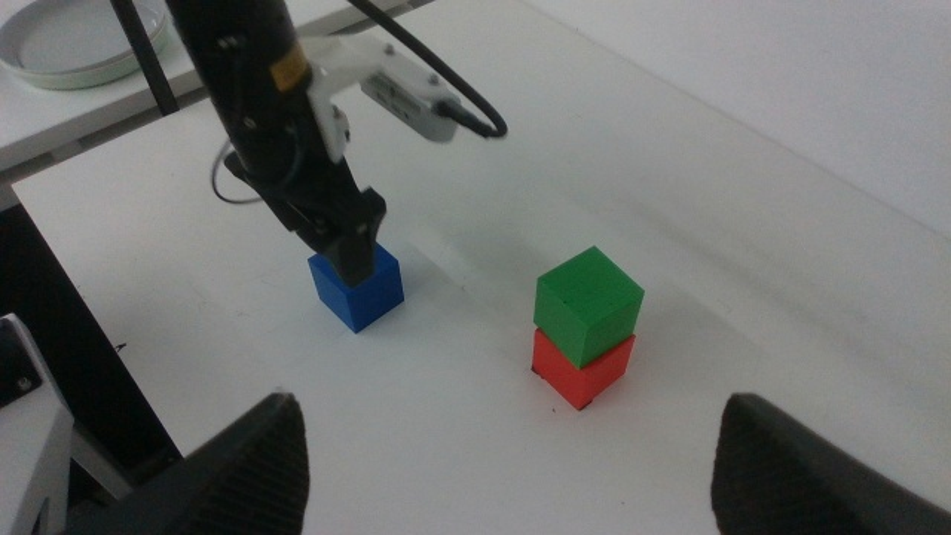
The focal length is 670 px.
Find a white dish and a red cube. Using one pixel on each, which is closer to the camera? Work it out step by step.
White dish: at (64, 43), depth ≈ 76.8 cm
Red cube: at (583, 384), depth ≈ 45.4 cm
Compare the depths: 45.4 < 76.8
Closer to the camera: red cube
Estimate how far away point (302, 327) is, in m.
0.529
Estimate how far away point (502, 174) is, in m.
0.646
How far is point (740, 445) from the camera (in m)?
0.108
